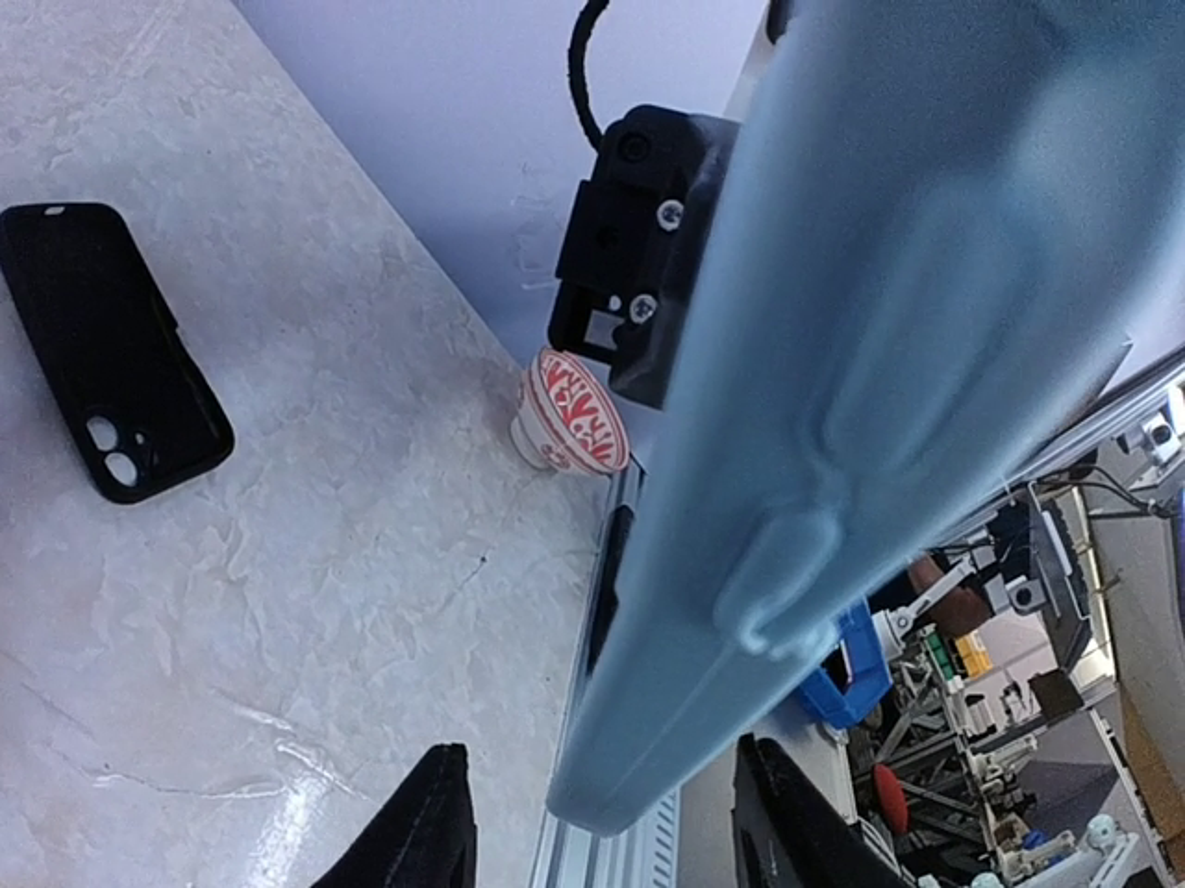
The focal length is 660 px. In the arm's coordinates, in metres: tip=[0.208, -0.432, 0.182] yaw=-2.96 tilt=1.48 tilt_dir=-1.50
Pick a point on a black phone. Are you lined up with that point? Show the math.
Black phone: at (145, 420)
Spot straight below the gripper: (185, 870)
Gap right in the image ~ -0.097 m
Gap up in the image ~ 0.147 m
Image right, in the arm's axes = (cos(yaw), sin(yaw)) = (cos(-2.96), sin(-2.96)) = (-0.984, -0.181)
Image up, in the arm's axes = (-sin(yaw), cos(yaw)) = (0.181, -0.984)
Move = gap right * image right + gap up * image up = -0.097 * (-0.984, -0.181) + 0.147 * (0.181, -0.984) = (0.122, -0.127) m
Goal = tip + move = (0.208, -0.432) + (0.122, -0.127) = (0.330, -0.559) m
Distance to move = sqrt(0.122**2 + (-0.127)**2) = 0.176 m
Lined up (within 0.02 m)? 0.176 >= 0.02, so no
